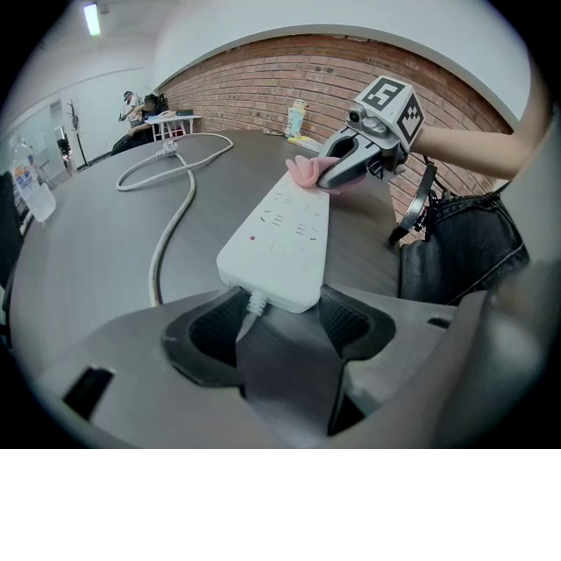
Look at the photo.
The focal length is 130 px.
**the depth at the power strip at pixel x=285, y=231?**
127 mm

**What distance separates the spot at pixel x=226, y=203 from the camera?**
184 mm

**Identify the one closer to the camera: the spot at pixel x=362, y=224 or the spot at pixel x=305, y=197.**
the spot at pixel x=305, y=197

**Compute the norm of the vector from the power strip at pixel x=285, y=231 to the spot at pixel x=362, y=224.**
173 mm

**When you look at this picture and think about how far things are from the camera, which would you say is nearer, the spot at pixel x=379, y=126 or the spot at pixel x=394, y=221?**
the spot at pixel x=379, y=126

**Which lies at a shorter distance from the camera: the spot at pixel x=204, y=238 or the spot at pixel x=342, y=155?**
the spot at pixel x=204, y=238

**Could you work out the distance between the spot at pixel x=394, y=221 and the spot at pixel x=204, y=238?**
382 mm

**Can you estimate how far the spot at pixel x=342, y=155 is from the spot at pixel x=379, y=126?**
80 mm

